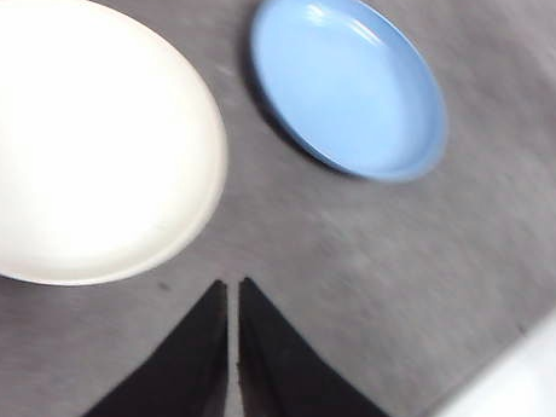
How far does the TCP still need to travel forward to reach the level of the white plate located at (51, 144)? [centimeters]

23 centimeters

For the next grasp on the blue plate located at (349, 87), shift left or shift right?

right

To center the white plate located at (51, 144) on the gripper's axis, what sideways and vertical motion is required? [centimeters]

left 12 centimeters, down 4 centimeters

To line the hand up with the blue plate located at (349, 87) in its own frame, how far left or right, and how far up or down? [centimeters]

right 11 centimeters, down 4 centimeters

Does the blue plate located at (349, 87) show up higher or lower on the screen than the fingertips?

higher

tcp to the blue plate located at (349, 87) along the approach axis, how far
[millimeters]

397 millimeters

